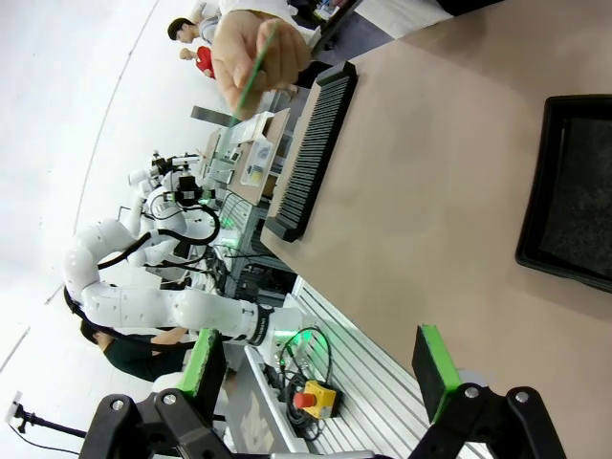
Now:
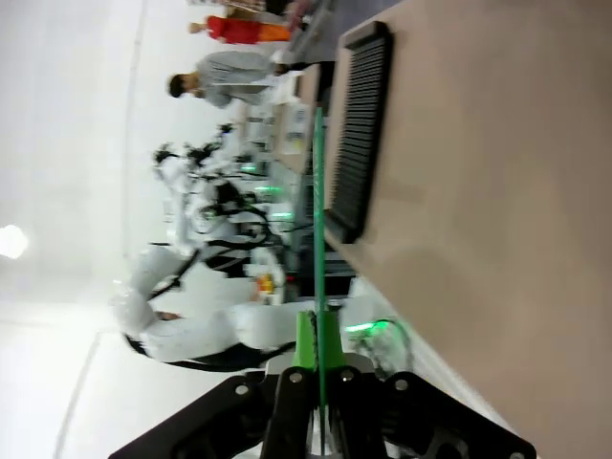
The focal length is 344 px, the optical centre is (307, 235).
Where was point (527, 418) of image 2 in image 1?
hidden
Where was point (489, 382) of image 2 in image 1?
[398, 340]
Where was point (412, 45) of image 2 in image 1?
[371, 83]
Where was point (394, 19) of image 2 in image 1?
[363, 63]
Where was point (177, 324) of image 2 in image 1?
[118, 290]
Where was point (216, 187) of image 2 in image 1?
[179, 179]
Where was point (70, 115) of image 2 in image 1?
[49, 107]
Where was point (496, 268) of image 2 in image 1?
[409, 241]
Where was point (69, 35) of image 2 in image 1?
[70, 29]
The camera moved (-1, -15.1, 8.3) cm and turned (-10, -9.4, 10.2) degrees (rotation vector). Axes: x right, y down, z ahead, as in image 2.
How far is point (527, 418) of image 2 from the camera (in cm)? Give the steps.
In image 1: hidden, so can't triangulate
Depth by eye ~ 30.4 cm
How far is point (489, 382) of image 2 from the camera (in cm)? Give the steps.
In image 1: (398, 340)
Lens distortion: too large to triangulate
Depth by eye ~ 37.4 cm
